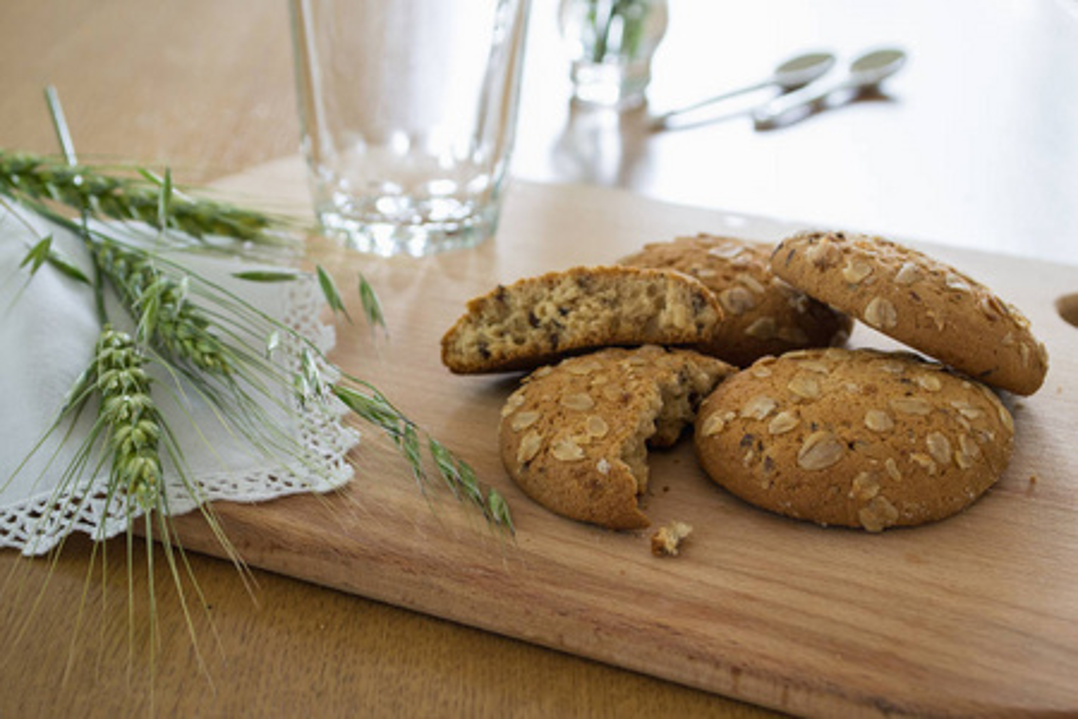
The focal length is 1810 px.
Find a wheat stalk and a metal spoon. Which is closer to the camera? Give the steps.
Wheat stalk: at (128, 415), depth ~ 47.5 cm
Metal spoon: at (777, 77), depth ~ 80.1 cm
Compare the depths: 47.5 < 80.1
Closer to the camera: wheat stalk
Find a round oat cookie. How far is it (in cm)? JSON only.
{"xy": [854, 437], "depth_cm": 47.9}
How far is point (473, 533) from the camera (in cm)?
47.4
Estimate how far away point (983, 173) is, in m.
0.74
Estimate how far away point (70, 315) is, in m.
0.53
